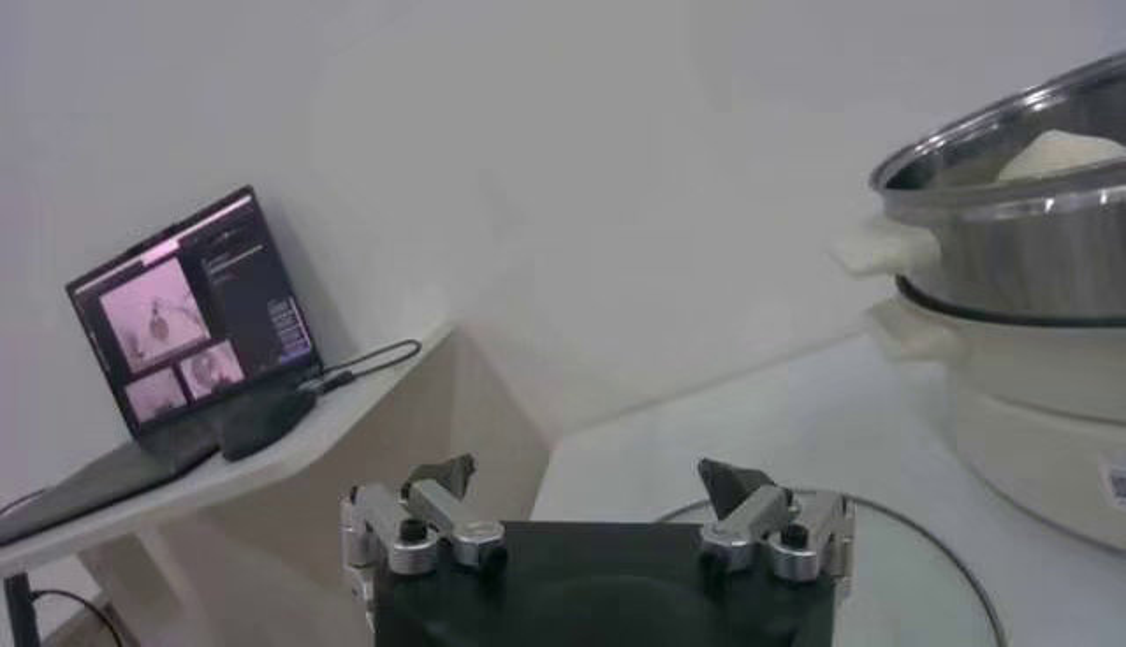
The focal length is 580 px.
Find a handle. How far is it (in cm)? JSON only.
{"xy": [889, 248], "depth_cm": 32.9}
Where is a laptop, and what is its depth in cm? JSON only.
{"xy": [189, 310], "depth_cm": 76.7}
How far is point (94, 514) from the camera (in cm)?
54.4
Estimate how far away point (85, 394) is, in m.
0.862
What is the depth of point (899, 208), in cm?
33.5
